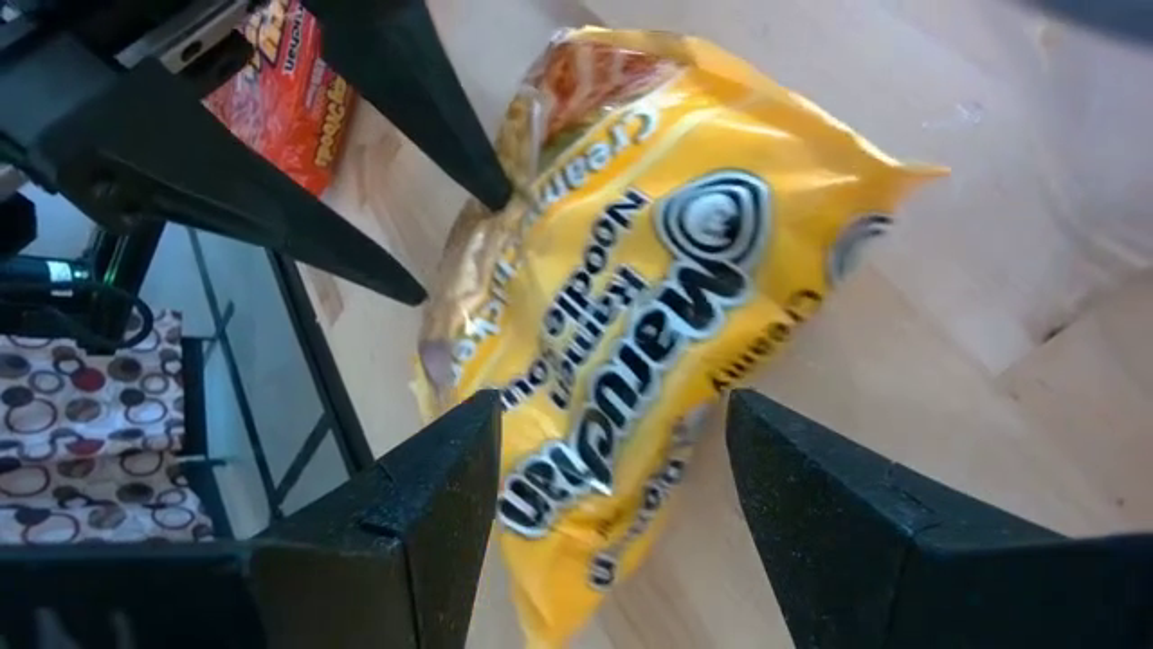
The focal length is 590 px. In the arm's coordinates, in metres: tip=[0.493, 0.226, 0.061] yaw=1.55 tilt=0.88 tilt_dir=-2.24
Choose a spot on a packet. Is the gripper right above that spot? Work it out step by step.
Packet: pixel (281, 105)
Spot straight below the gripper: (673, 417)
Gap right in the image ≈ -0.201 m
Gap up in the image ≈ 0.136 m
Image right, in the arm's axes = (cos(yaw), sin(yaw)) = (cos(1.55), sin(1.55)) = (0.021, 1.000)
Image up, in the arm's axes = (-sin(yaw), cos(yaw)) = (-1.000, 0.021)
Move = gap right * image right + gap up * image up = -0.201 * (0.021, 1.000) + 0.136 * (-1.000, 0.021) = (-0.140, -0.198) m
Target = tip + move = (0.493, 0.226) + (-0.140, -0.198) = (0.353, 0.028) m
Length of the move = sqrt((-0.140)^2 + (-0.198)^2) = 0.242 m
Lined up (within 0.02 m)? 0.242 >= 0.02, so no
